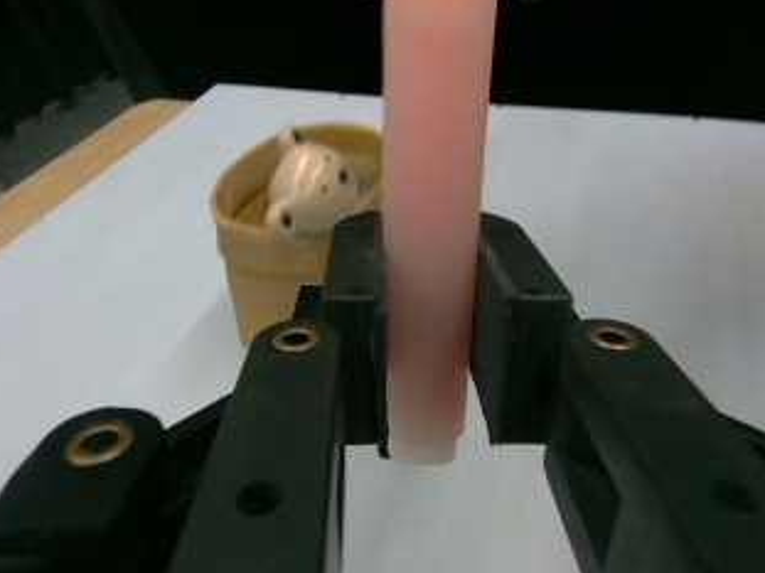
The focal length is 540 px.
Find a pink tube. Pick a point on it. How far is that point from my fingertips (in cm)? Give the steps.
Where the fingertips would meet: at (431, 292), depth ~ 11.2 cm
Pink tube: at (439, 18), depth ~ 8.0 cm
Ahead = object depth - fingertip depth = 8.0 - 11.2 = -3.2 cm
Right of the fingertips ~ -0.2 cm
Down from the fingertips ~ -4.2 cm
Straight-line distance = sqrt(ahead**2 + right**2 + down**2) = sqrt((-3.2)**2 + (-0.2)**2 + (-4.2)**2) = 5.3 cm
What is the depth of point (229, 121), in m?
0.42
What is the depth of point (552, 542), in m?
0.17
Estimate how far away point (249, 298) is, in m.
0.20
